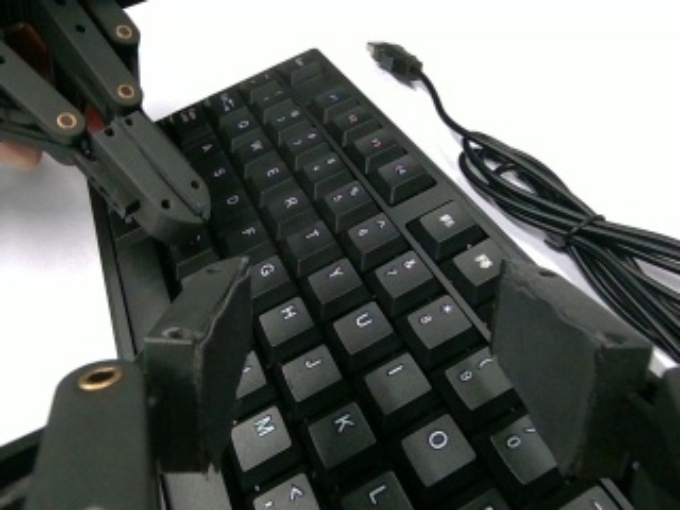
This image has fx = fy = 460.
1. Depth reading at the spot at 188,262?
roughly 16.2 centimeters
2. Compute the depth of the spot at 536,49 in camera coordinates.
roughly 23.7 centimeters
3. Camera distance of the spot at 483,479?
roughly 10.8 centimeters
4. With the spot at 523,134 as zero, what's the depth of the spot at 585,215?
roughly -4.5 centimeters
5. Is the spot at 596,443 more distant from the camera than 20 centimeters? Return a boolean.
false
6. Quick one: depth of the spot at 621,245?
roughly 15.0 centimeters
